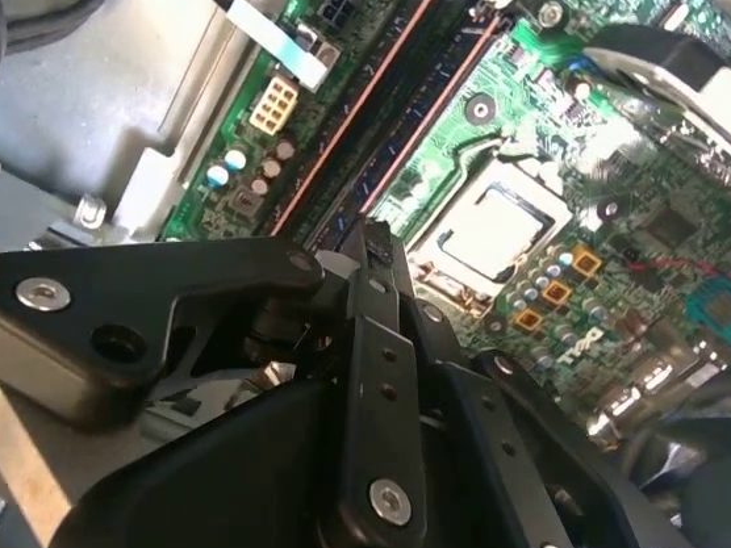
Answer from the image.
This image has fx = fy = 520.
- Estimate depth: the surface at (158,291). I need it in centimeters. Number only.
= 8.0
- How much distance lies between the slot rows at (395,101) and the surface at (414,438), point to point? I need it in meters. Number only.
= 0.146
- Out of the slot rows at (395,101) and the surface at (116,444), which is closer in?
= surface at (116,444)
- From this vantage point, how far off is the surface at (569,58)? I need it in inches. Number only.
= 7.6
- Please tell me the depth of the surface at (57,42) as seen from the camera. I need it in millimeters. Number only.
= 196
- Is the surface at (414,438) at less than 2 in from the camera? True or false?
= False
